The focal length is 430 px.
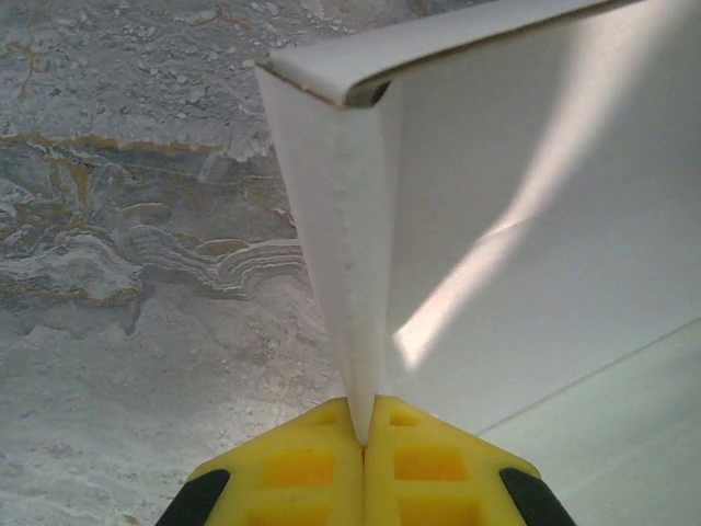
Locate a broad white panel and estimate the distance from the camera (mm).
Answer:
[537, 219], 167 mm

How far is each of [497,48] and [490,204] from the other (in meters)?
0.056

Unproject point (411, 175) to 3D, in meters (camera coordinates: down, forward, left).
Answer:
(-0.031, 0.152, -0.020)

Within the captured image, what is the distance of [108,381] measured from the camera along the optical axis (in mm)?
144

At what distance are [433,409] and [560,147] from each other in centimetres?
11.2

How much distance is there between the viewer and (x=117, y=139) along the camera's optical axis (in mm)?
148

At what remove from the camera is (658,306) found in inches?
7.06

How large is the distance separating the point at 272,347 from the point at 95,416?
0.062 m

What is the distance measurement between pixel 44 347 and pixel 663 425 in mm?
239

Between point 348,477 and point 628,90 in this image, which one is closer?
point 348,477

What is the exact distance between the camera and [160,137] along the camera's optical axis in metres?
0.151

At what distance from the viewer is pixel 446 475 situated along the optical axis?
71 millimetres

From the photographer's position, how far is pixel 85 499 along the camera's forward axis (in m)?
0.141

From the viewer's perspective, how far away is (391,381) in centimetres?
15.6

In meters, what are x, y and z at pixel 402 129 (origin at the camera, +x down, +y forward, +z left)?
(-0.046, 0.148, -0.016)

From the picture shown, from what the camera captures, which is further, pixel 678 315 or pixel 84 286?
pixel 678 315

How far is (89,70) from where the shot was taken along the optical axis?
14.8 cm

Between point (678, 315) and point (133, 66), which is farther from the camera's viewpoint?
point (678, 315)
